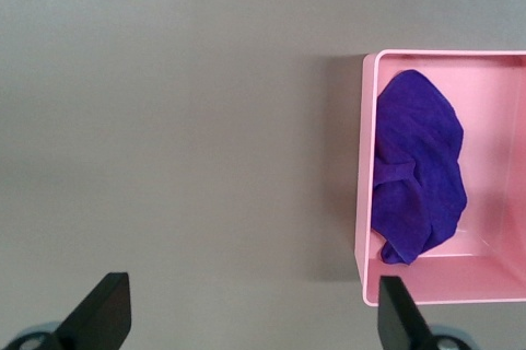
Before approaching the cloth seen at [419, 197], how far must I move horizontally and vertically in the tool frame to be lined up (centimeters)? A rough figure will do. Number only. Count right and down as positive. (19, 8)
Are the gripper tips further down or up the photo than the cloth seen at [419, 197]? down
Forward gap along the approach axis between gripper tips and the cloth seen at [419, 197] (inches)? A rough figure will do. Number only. 16
